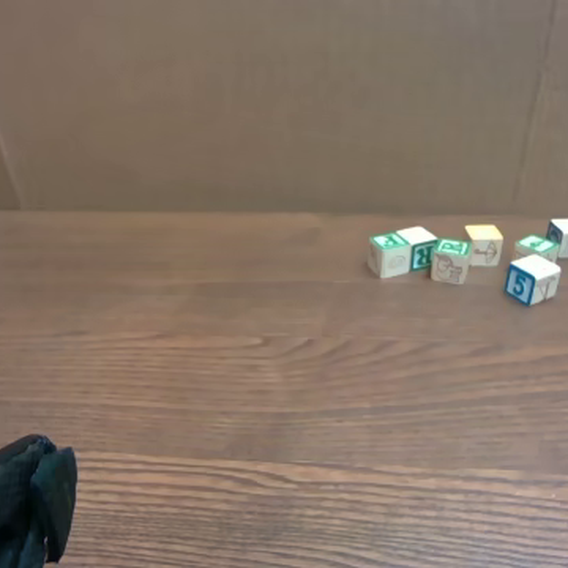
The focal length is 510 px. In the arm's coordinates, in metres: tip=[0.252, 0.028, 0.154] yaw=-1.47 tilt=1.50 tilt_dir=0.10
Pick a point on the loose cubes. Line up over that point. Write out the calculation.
Loose cubes: pixel (541, 265)
Spot straight below the gripper: below the image
Offset right in the image ≈ 0.193 m
Offset up in the image ≈ 0.311 m
Image right, in the arm's axes = (cos(yaw), sin(yaw)) = (cos(-1.47), sin(-1.47)) = (0.101, -0.995)
Image up, in the arm's axes = (-sin(yaw), cos(yaw)) = (0.995, 0.101)
Move = offset right × image right + offset up × image up = 0.193 × (0.101, -0.995) + 0.311 × (0.995, 0.101) = (0.329, -0.161) m
Goal = tip + move = (0.252, 0.028) + (0.329, -0.161) = (0.581, -0.133) m
Distance to move = √(0.329² + (-0.161)²) = 0.366 m
Lined up before the move (within 0.02 m)? 0.366 ≥ 0.02, so no
